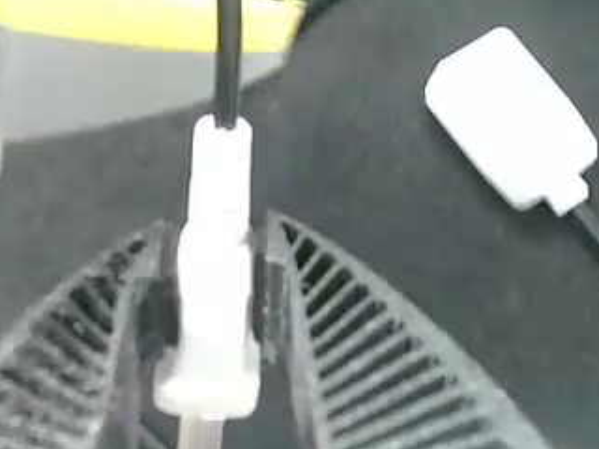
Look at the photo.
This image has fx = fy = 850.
[request] In terms of distance to the camera, which is greater: pixel (x=508, y=128) or the held plug seen at (x=210, y=320)?
(1) the held plug seen at (x=210, y=320)
(2) pixel (x=508, y=128)
[reply] (2) pixel (x=508, y=128)
[request] Taking 0.05 meters as the threshold, is pixel (x=160, y=315) beyond it from the camera?
(1) No
(2) Yes
[reply] (2) Yes
[request] Which is at less depth: pixel (x=98, y=208) or pixel (x=128, y=427)?
(1) pixel (x=98, y=208)
(2) pixel (x=128, y=427)
[reply] (2) pixel (x=128, y=427)
[request] Distance of pixel (x=178, y=156) from the lens?
(1) 0.269 meters
(2) 0.492 meters
[reply] (1) 0.269 meters
[request] Straight-line distance, the held plug seen at (x=210, y=320) to pixel (x=508, y=128)?
(1) 0.159 meters
(2) 0.108 meters
[reply] (1) 0.159 meters
[request] Please tell me the depth of pixel (x=476, y=229) as seen from the camera.
(1) 0.884 meters
(2) 0.482 meters
(3) 0.263 meters
(4) 0.144 meters
[reply] (3) 0.263 meters
